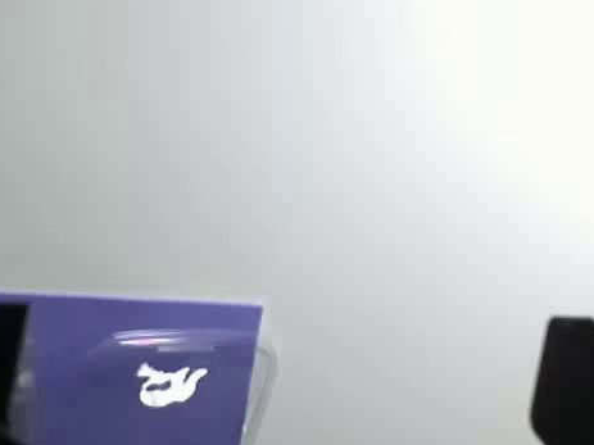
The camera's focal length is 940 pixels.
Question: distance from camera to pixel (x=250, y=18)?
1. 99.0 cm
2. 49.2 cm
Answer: 2.

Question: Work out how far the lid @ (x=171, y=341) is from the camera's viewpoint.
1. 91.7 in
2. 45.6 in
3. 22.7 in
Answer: 3.

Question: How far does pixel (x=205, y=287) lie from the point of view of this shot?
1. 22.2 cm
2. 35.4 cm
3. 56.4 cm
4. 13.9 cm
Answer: 3.

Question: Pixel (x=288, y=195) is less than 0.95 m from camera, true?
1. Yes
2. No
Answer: 1.

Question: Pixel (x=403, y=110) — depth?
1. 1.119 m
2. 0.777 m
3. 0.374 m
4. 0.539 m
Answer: 4.

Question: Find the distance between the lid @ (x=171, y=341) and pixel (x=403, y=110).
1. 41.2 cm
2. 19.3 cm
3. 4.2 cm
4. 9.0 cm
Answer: 2.

